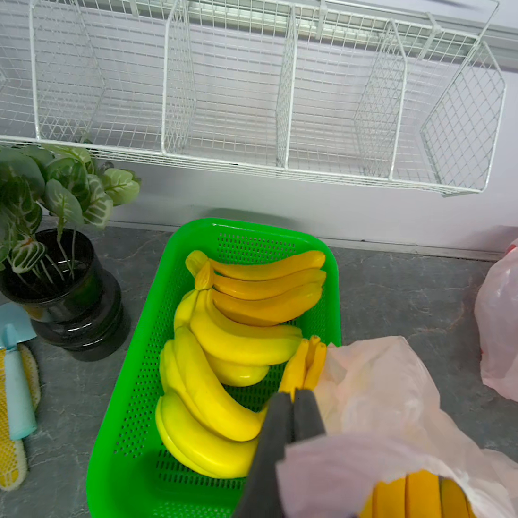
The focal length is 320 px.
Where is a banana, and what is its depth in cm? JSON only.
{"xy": [240, 343], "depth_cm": 41.5}
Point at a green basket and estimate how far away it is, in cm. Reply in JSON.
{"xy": [139, 483], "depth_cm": 36.5}
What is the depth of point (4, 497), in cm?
37.0
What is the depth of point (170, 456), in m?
0.41
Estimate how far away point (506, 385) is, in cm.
47.8
